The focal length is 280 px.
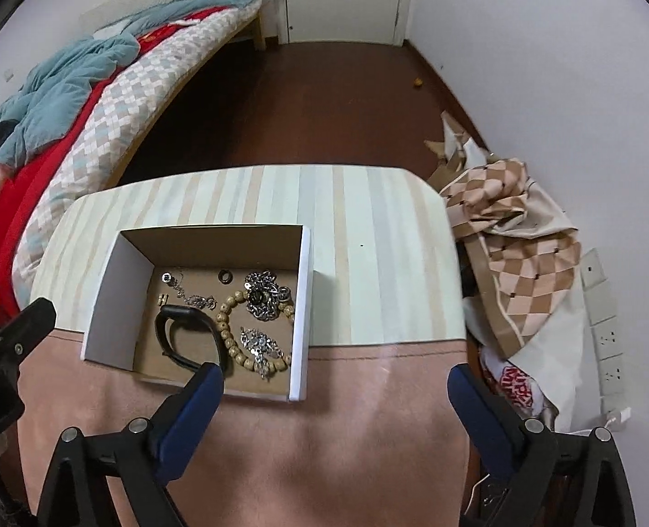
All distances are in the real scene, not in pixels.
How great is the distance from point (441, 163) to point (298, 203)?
0.565 m

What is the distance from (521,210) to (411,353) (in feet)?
1.615

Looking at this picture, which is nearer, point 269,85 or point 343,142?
point 343,142

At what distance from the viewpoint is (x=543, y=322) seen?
0.454 m

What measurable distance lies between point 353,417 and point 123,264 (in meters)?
0.243

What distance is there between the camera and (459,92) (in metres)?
1.076

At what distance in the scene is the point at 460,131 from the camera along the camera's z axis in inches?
27.59

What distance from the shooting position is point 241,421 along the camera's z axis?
0.198m

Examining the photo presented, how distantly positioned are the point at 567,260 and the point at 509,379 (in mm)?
297

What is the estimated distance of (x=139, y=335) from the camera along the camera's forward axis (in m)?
0.230

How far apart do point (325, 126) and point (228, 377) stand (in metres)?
1.082

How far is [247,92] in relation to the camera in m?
1.240

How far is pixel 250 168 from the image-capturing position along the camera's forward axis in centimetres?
32.6

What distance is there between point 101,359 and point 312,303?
19.7 centimetres

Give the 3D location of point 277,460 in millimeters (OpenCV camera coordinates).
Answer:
(-40, 157, 183)

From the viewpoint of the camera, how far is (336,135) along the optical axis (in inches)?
40.77

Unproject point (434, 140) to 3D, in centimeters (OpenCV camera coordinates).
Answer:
(45.7, -53.0, 104.4)

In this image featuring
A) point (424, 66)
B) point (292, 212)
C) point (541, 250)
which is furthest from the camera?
point (424, 66)

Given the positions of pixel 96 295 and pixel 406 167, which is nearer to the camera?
pixel 96 295

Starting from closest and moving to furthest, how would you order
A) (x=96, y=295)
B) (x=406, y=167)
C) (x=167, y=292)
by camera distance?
(x=96, y=295), (x=167, y=292), (x=406, y=167)

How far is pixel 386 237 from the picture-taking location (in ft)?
0.898

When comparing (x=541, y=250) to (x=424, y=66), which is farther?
(x=424, y=66)

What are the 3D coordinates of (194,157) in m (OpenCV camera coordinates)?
(-0.522, -0.432, 0.993)
